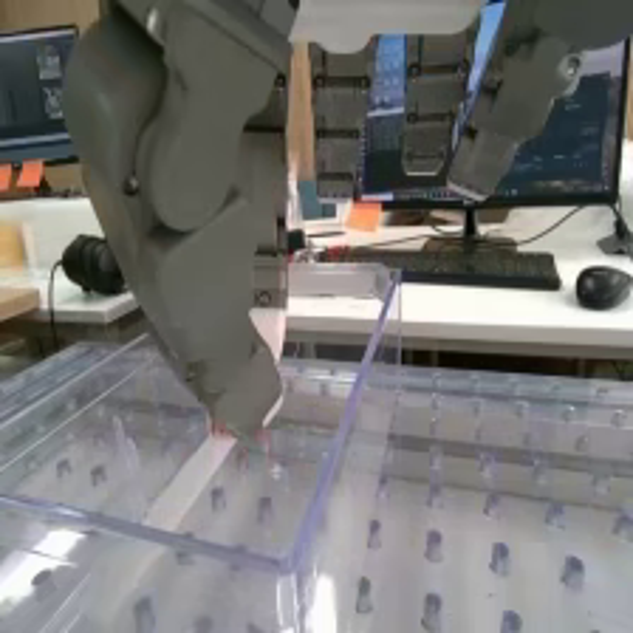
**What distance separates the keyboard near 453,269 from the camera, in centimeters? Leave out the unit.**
70.7

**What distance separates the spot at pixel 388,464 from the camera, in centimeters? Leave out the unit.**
19.7

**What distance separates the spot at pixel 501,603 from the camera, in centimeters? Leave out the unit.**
13.3

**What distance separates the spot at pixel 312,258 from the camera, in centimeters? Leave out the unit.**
93.2

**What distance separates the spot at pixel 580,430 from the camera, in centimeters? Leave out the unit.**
21.0

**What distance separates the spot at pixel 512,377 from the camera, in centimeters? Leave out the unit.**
26.3

